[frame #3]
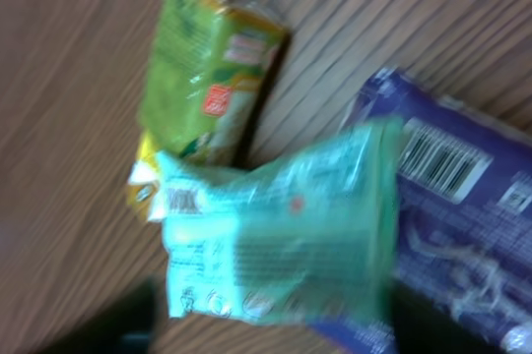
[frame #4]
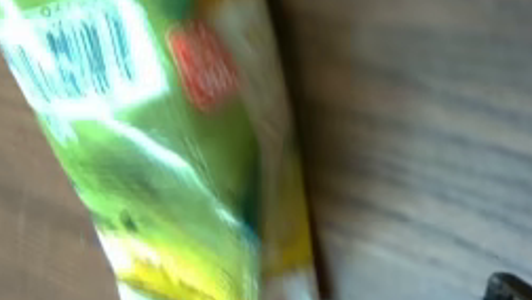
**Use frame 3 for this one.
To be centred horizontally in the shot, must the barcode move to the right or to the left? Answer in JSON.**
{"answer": "left"}

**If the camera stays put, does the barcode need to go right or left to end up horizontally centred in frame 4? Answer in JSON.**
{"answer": "right"}

